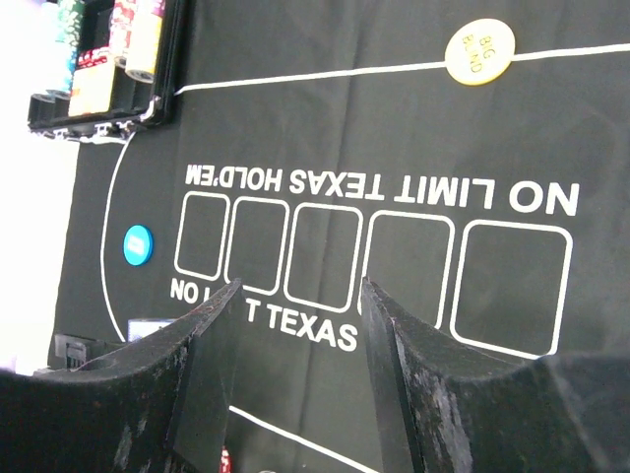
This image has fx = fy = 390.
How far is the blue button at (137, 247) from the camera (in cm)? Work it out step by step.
Real size ≈ 4.9 cm
Opposite edges: (135, 265), (140, 226)
Apparent size = √((140 − 135)² + (265 − 226)²) = 39 px
Distance = focal length × real size ÷ apparent size = 390 × 4.9 ÷ 39 = 49.0 cm
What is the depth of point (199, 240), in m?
0.439
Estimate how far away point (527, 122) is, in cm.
28.2
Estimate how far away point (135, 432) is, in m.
0.062
